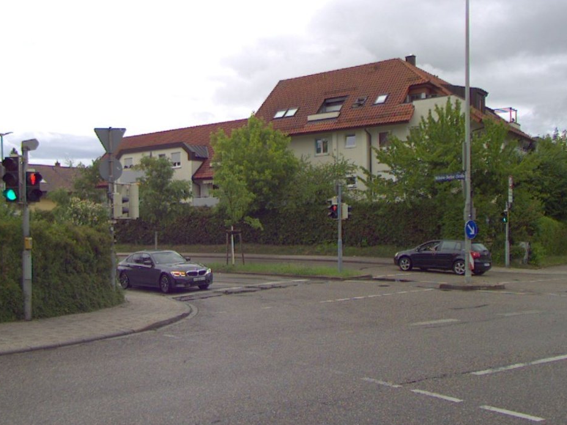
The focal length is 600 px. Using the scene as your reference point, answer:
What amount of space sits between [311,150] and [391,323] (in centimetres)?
3704

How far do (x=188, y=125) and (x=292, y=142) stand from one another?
53.3 ft

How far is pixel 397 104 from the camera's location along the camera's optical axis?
44.1 m

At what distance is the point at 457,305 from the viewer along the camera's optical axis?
46.3 ft

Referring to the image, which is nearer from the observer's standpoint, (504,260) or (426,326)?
(426,326)

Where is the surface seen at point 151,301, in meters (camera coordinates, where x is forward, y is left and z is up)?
(14.10, 3.16, -2.06)

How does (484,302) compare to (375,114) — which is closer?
(484,302)

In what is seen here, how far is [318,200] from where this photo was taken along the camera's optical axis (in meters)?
39.7

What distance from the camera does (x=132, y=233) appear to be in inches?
1905

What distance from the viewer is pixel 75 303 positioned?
472 inches

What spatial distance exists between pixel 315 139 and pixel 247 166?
11.8 meters

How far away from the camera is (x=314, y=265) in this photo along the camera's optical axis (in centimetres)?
2498

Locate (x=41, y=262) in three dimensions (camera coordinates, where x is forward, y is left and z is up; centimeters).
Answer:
(1130, 475, -95)

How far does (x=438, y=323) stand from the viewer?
11.0 meters

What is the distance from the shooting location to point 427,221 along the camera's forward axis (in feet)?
115

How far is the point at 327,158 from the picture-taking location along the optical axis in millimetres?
42377

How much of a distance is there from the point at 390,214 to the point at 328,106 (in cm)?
1628

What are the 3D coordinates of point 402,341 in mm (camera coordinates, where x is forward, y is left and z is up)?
(9068, -1679, -1790)

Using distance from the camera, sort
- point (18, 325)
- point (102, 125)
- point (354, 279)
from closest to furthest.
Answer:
point (18, 325)
point (102, 125)
point (354, 279)

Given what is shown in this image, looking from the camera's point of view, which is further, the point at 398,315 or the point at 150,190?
the point at 150,190

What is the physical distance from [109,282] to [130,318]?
172 inches

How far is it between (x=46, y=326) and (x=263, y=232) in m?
33.0

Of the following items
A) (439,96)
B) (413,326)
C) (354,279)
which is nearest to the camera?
(413,326)
